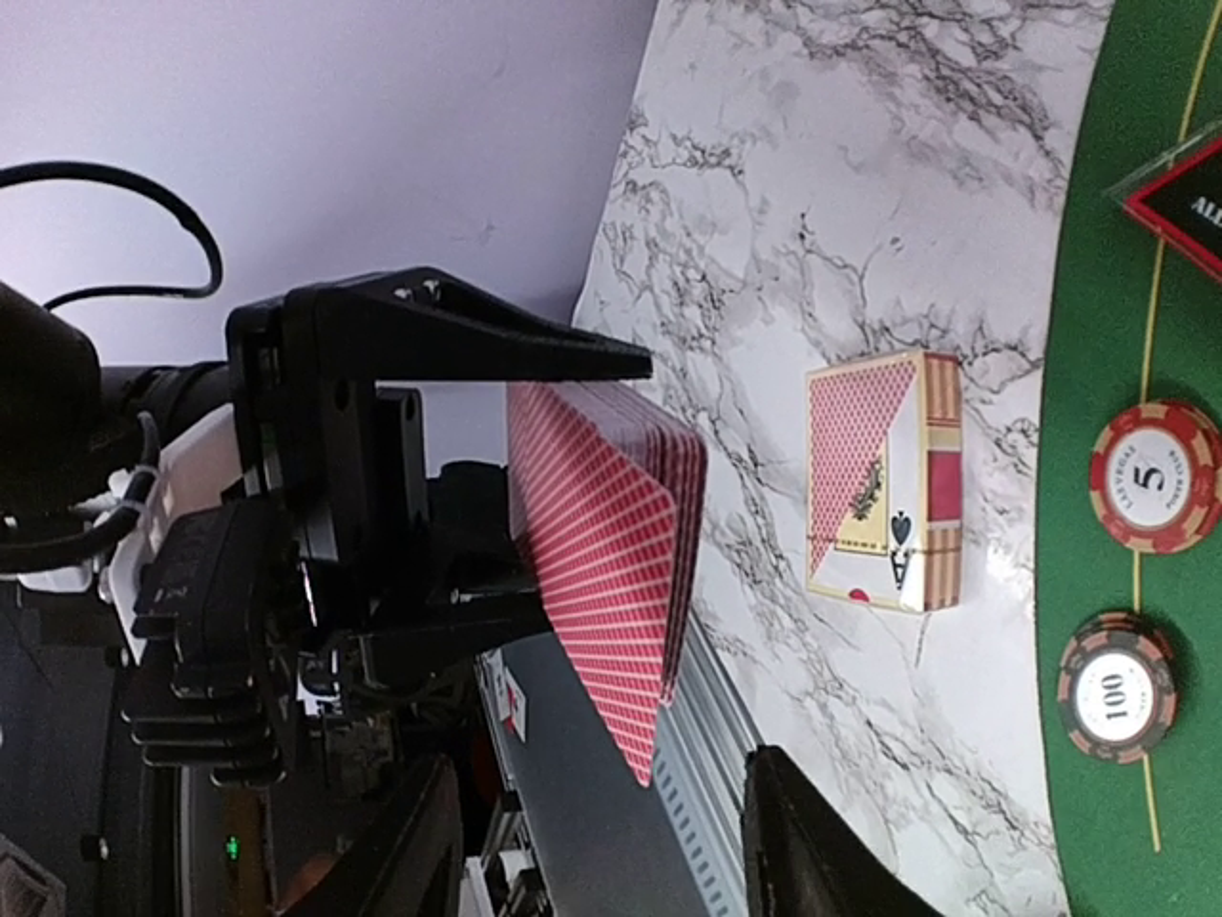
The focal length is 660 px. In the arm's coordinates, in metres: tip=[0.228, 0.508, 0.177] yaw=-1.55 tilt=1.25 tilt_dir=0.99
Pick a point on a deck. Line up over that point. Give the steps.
Deck: at (602, 554)
Where the gripper would land: (1076, 650)
Offset right in the picture ≈ -0.031 m
Offset up in the picture ≈ 0.036 m
Picture right, in the arm's axes = (cos(yaw), sin(yaw)) = (cos(-1.55), sin(-1.55)) = (0.021, -1.000)
Picture up, in the arm's axes = (-sin(yaw), cos(yaw)) = (1.000, 0.021)
Move = offset right × picture right + offset up × picture up = -0.031 × (0.021, -1.000) + 0.036 × (1.000, 0.021) = (0.035, 0.032) m
Target = tip + move = (0.228, 0.508) + (0.035, 0.032) = (0.263, 0.540) m
Length of the move = √(0.035² + 0.032²) = 0.047 m
Lined up before the move (within 0.02 m)? 0.047 ≥ 0.02, so no
